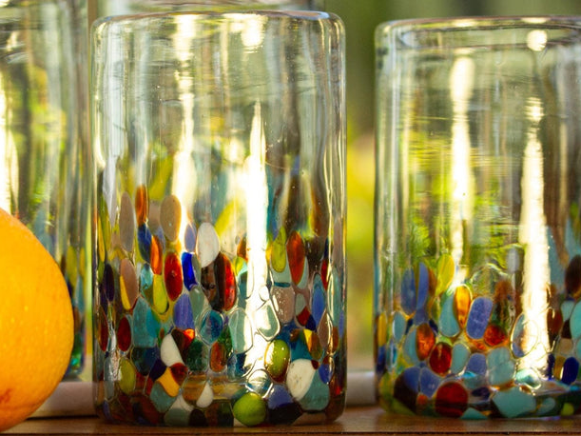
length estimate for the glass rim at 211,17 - 3.1 inches
